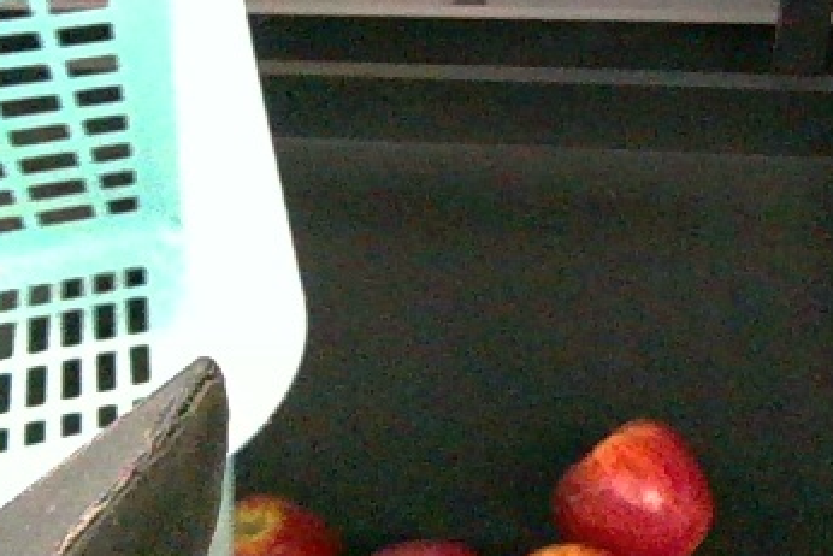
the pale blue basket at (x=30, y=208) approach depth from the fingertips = 0.292 m
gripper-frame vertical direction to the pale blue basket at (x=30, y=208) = down
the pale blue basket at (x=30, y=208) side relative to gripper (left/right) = left
